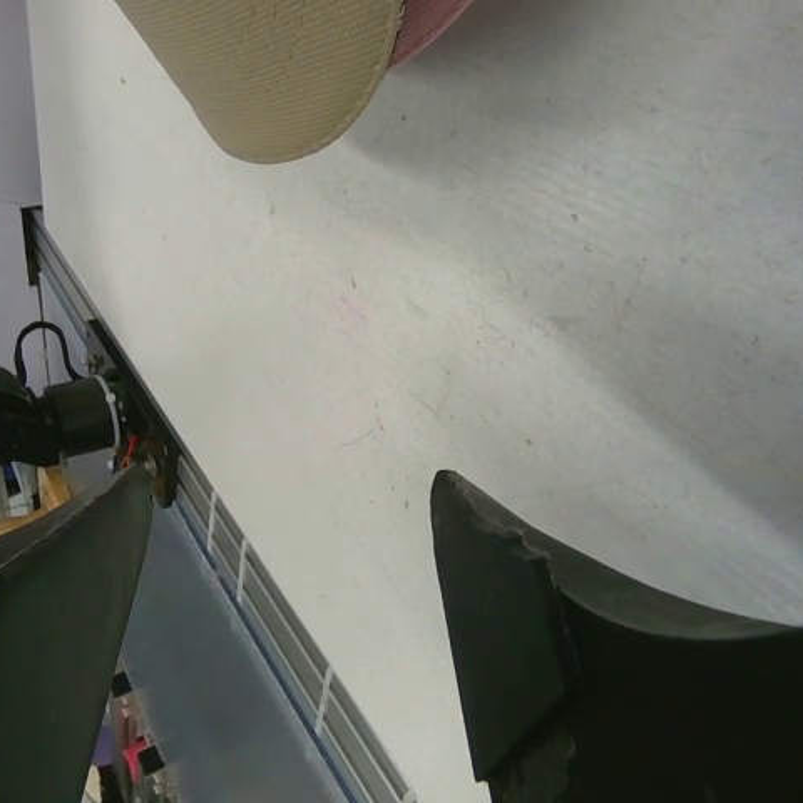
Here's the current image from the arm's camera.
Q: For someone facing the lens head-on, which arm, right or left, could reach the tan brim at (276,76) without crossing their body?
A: Right.
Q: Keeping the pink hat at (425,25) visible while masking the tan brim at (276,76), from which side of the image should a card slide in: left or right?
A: Left.
